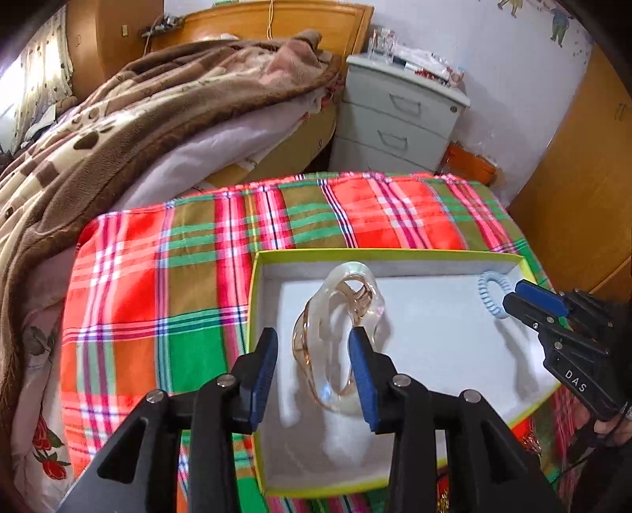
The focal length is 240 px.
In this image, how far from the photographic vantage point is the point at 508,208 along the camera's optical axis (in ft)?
3.429

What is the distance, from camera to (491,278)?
207mm

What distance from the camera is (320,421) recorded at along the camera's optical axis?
13.2 cm

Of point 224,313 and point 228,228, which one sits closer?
point 224,313

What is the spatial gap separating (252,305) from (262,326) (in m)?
0.020

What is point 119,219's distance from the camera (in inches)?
7.19

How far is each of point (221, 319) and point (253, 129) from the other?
39.3 cm

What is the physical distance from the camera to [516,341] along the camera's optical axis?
0.571 ft

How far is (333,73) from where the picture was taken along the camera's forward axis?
0.526 metres

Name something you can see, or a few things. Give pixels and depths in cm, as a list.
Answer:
- clip (339, 315): 17.3 cm
- green-rimmed box (253, 299): 14.3 cm

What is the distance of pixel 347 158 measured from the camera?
821 mm

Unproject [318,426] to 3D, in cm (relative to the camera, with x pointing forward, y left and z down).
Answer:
(13.0, -0.4, 9.7)

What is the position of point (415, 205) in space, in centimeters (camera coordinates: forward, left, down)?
(23.9, -11.2, -7.1)

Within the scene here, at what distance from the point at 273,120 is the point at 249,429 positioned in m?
0.528

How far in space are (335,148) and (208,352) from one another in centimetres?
84.3

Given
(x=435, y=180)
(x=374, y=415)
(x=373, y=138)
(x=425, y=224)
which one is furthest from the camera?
(x=373, y=138)

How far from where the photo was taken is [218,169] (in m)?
0.398

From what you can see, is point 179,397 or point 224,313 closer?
point 179,397
